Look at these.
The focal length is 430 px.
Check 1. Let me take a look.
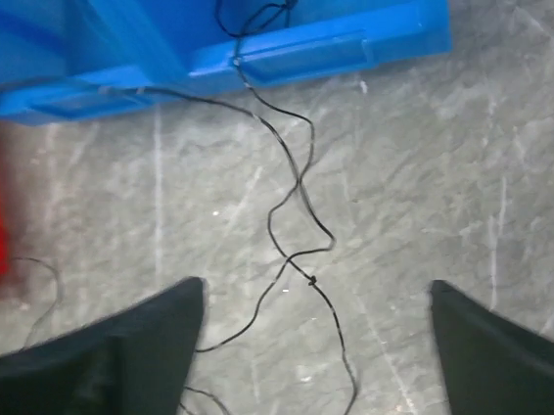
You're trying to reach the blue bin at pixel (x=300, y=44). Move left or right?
Left
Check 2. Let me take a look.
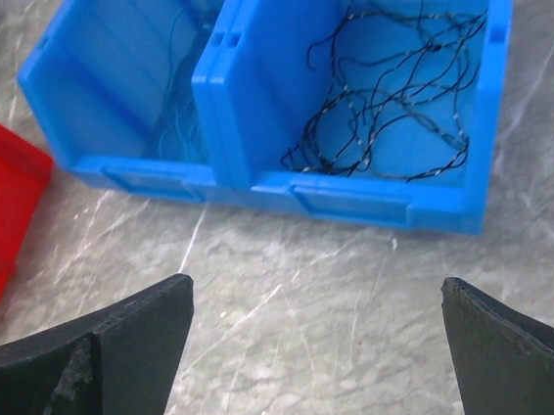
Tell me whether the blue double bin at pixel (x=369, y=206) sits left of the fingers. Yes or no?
No
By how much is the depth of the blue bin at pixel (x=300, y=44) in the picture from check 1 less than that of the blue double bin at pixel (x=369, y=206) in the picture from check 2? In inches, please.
1.6 in
